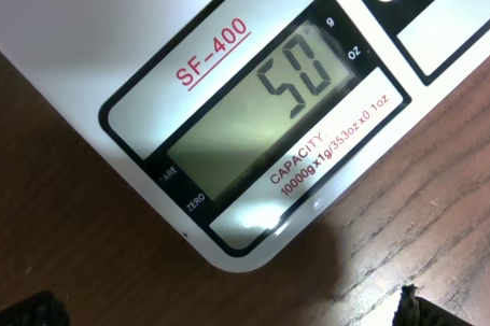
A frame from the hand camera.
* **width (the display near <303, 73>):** 0.021m
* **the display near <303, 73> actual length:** 0.051m
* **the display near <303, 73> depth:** 0.095m
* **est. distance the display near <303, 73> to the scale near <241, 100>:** 0.018m
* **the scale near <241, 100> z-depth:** 0.094m
